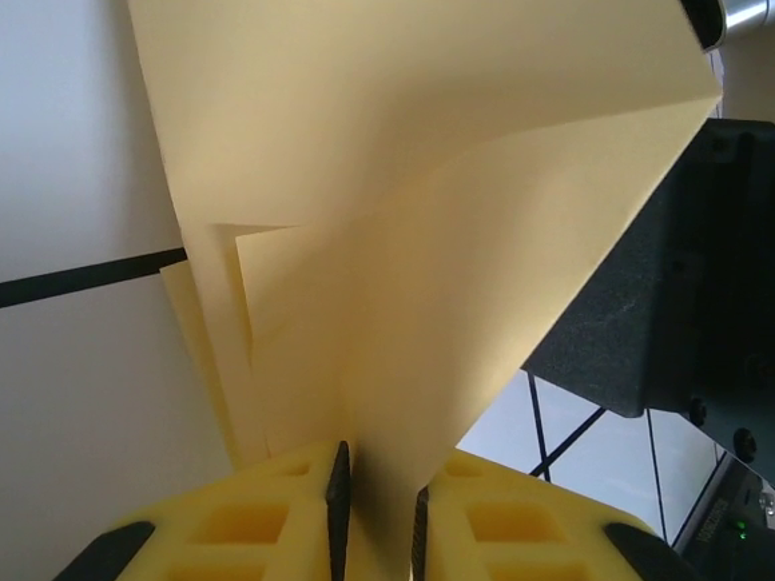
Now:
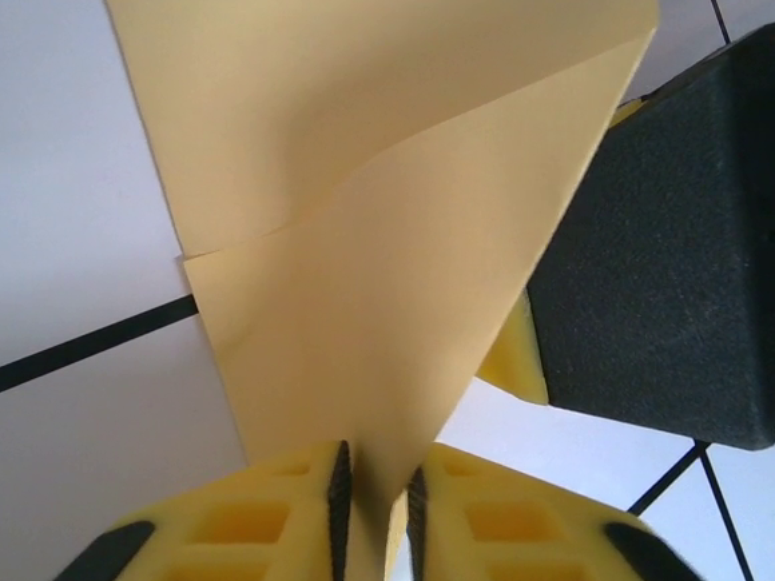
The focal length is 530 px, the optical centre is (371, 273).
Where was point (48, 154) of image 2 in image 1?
[6, 78]
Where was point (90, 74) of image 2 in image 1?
[66, 5]
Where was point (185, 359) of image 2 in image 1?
[119, 325]
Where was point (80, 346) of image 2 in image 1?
[8, 293]
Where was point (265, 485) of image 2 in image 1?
on the gripper
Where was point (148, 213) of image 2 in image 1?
[106, 165]
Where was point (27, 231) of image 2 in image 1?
out of view
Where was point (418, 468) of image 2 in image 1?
on the gripper
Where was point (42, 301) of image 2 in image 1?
out of view
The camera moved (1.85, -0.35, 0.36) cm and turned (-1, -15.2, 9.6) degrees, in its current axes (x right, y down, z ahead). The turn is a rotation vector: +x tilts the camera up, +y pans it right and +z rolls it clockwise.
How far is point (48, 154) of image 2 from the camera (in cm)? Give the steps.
Match in image 1: (6, 78)
Lens distortion: small
Corrected for the turn = (6, 78) rotated by (1, 15.2, -9.6) degrees = (160, 139)
Disparity in x = 160 - 48 = 112 px
Pixels from centre = 160 - 371 = -211 px
Depth = (focal length × move right - pixels from centre × move ahead) / disparity = (530 × 1.85 - (-211) × 0.36) / 112 = (980.5 - (-75.96)) / 112 = 1056.46 / 112 = 9.4 cm
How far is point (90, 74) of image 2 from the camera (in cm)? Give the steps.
Match in image 1: (66, 5)
Lens distortion: small
Corrected for the turn = (66, 5) rotated by (1, 15.2, -9.6) degrees = (195, 62)
Disparity in x = 195 - 90 = 105 px
Pixels from centre = 195 - 371 = -176 px
Depth = (focal length × move right - pixels from centre × move ahead) / disparity = (530 × 1.85 - (-176) × 0.36) / 105 = (980.5 - (-63.36)) / 105 = 1043.86 / 105 = 9.9 cm
